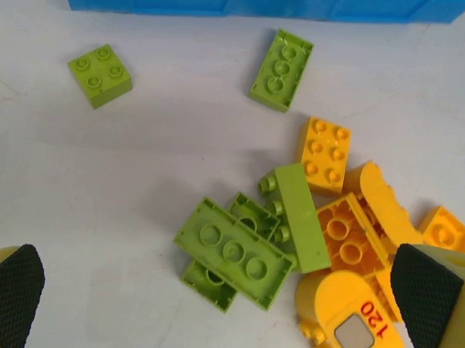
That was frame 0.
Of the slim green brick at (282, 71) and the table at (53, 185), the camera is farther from the slim green brick.
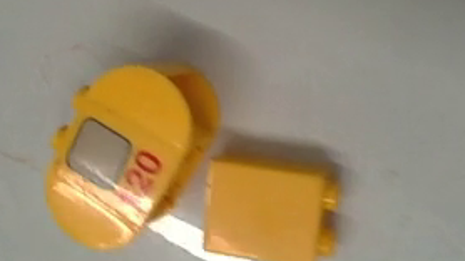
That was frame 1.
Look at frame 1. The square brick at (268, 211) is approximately 4 cm in width.
